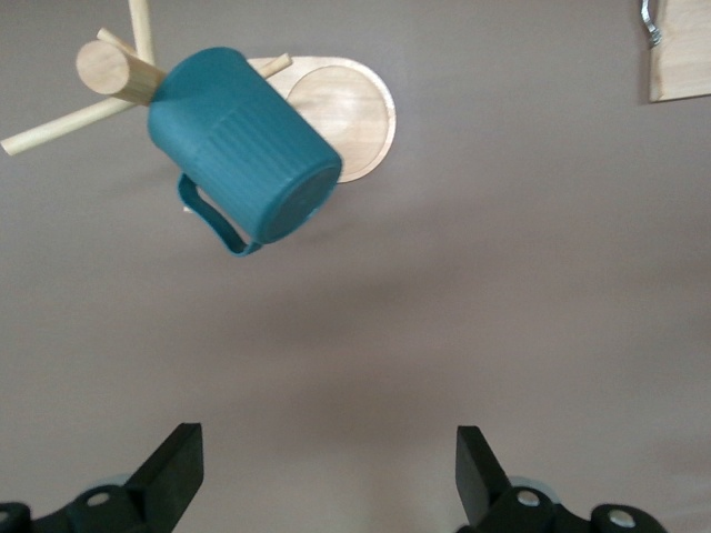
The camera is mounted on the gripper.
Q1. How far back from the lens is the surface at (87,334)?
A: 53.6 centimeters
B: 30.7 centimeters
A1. A

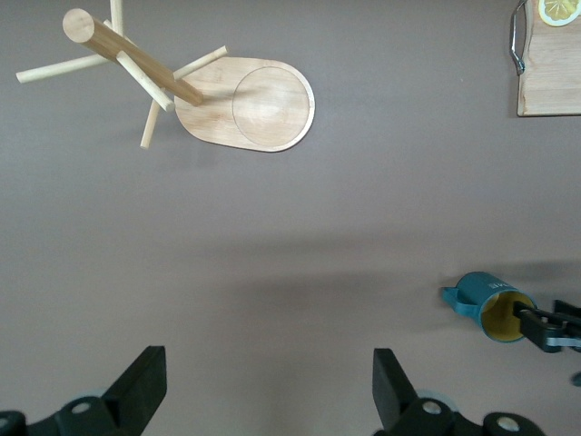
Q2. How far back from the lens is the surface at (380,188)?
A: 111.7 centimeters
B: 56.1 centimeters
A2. B

